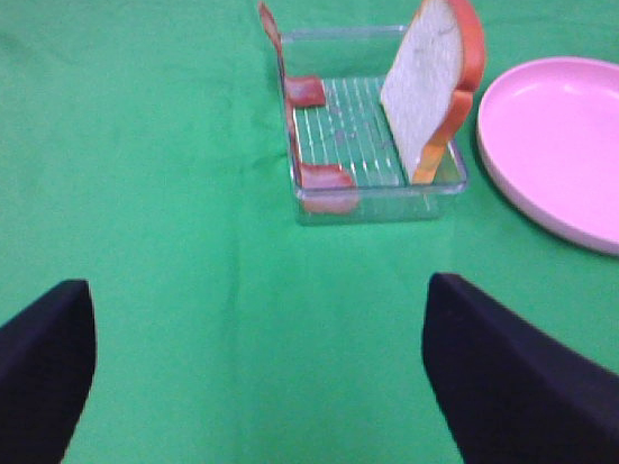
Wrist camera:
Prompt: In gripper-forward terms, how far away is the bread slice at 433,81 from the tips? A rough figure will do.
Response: 32 centimeters

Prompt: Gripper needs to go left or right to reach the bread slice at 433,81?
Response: right

